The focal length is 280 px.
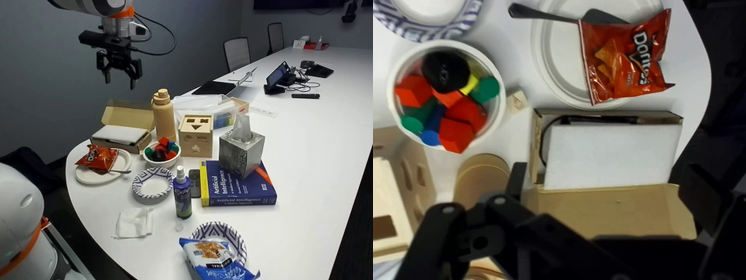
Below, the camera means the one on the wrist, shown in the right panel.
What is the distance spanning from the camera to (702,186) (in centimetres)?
13.8

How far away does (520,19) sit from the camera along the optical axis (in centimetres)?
42.8

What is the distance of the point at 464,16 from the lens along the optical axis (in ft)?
1.252

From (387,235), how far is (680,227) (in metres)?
0.481

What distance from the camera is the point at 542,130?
450mm

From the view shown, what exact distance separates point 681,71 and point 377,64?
1.626 feet

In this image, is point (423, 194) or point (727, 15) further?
point (727, 15)

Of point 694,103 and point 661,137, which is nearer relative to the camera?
point 661,137

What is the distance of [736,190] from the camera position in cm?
170.3

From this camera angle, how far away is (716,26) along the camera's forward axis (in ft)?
4.478

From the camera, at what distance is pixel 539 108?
1.585 ft

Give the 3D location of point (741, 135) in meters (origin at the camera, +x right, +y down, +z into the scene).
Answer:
(0.893, -0.020, 1.435)

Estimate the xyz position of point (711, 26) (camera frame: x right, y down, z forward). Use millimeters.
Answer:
(707, -531, 1361)

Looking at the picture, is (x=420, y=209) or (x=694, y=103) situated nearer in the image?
(x=420, y=209)

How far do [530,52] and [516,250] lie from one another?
0.393 metres

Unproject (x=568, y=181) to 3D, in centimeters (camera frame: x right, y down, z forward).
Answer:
(1.5, 7.2, 48.5)

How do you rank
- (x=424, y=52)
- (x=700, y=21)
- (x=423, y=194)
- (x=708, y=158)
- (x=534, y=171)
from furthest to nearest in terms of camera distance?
(x=708, y=158)
(x=700, y=21)
(x=534, y=171)
(x=423, y=194)
(x=424, y=52)

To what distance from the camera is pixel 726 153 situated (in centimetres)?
169.2

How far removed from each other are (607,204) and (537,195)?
0.431 ft

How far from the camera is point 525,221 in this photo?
0.315 ft

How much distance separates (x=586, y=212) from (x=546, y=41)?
294 mm

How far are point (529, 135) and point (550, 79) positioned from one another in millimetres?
105

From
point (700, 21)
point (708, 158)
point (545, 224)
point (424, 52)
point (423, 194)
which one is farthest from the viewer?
point (708, 158)
